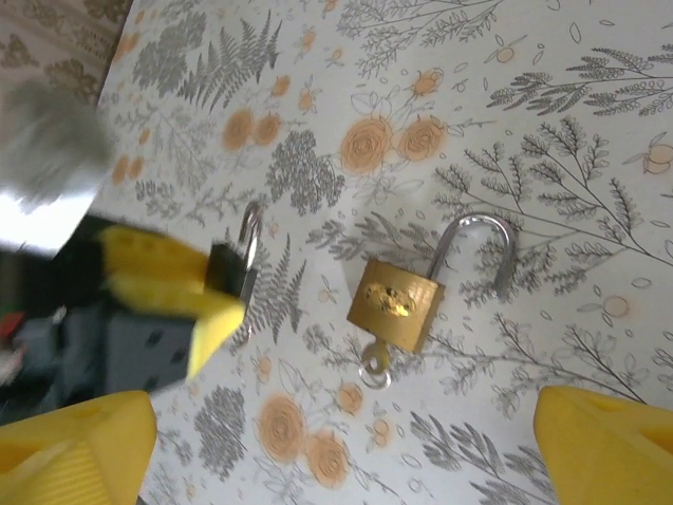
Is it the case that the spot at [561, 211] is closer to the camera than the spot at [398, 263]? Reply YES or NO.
YES
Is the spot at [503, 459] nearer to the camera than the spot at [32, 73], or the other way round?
spot at [503, 459]
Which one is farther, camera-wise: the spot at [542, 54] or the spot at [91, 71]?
spot at [91, 71]
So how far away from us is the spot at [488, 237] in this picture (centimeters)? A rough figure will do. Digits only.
21
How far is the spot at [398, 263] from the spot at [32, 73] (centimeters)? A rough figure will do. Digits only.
66
